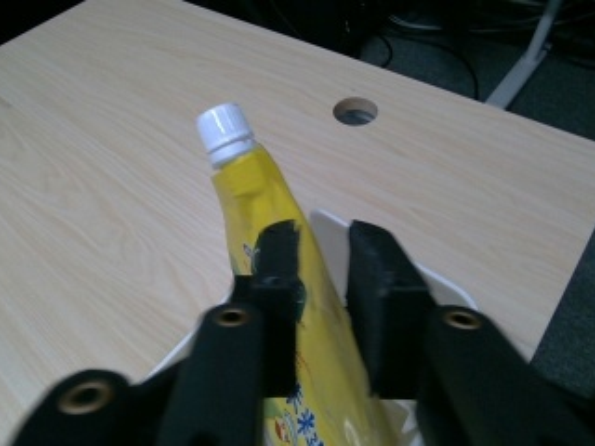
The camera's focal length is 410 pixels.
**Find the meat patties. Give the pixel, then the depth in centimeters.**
This photo doesn't show any meat patties.

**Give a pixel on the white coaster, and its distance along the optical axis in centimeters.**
I don't see any white coaster in this image.

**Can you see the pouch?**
yes

